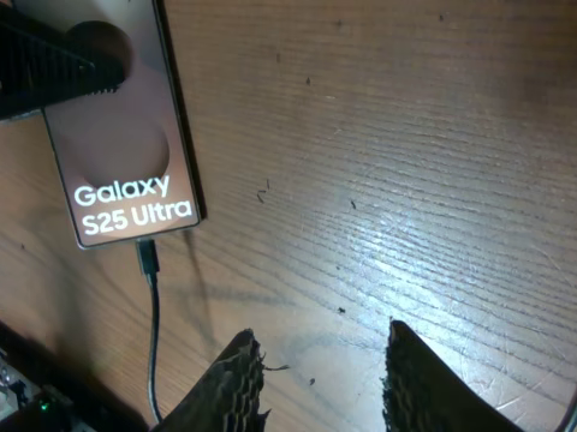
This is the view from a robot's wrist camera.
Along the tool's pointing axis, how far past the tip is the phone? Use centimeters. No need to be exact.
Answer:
18
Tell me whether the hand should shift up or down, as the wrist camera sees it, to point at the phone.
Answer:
up
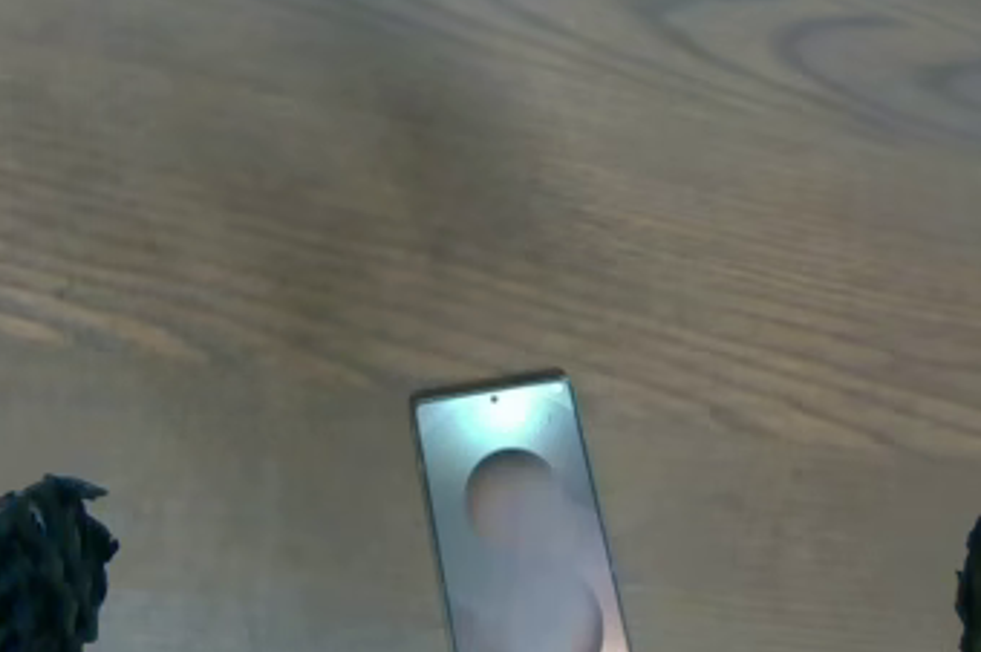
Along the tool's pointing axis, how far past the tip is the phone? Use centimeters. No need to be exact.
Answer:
26
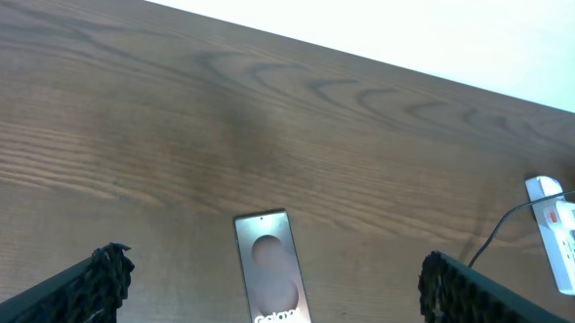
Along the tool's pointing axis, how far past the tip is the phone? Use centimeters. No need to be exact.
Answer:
26
